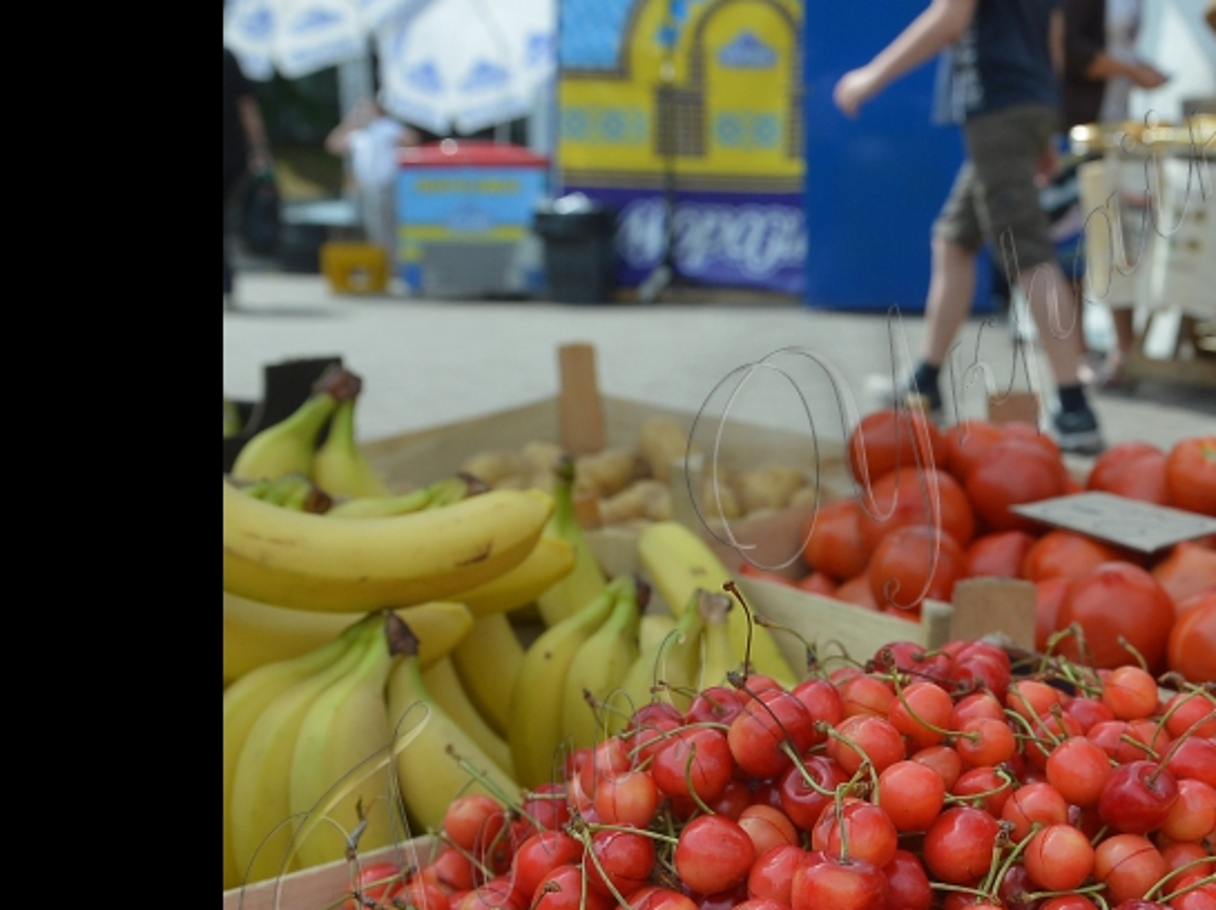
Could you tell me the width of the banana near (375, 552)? 0.04 m
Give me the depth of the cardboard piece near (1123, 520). 1.35 m
